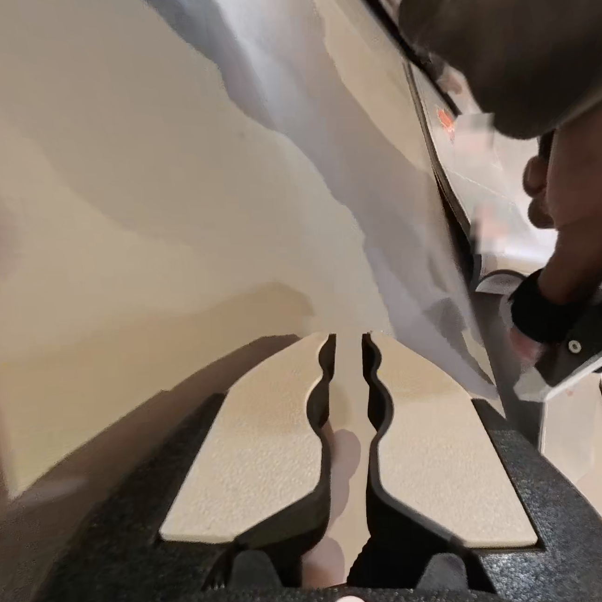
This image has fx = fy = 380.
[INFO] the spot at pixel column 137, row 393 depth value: 11.9 cm
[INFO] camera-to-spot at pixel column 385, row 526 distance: 6.5 cm
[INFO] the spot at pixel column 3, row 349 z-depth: 10.7 cm
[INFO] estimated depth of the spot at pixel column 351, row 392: 16.4 cm
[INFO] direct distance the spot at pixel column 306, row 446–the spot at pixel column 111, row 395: 6.7 cm
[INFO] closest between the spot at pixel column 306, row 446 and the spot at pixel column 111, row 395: The spot at pixel column 306, row 446
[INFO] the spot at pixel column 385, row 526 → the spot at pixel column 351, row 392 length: 10.0 cm
